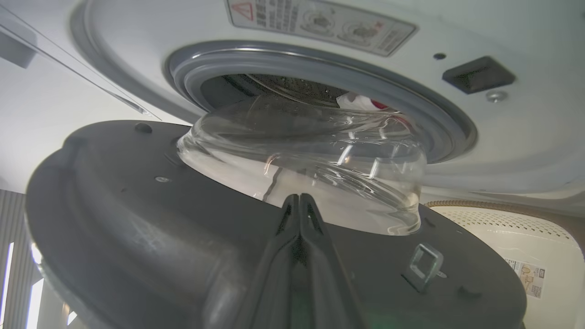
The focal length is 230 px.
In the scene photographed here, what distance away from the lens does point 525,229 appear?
0.392 metres

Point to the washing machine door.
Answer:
[137, 220]

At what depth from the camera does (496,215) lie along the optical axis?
0.403 meters

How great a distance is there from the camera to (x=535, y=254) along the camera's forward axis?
0.376m

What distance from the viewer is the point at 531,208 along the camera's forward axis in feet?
0.998

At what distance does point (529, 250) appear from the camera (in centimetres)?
38.5
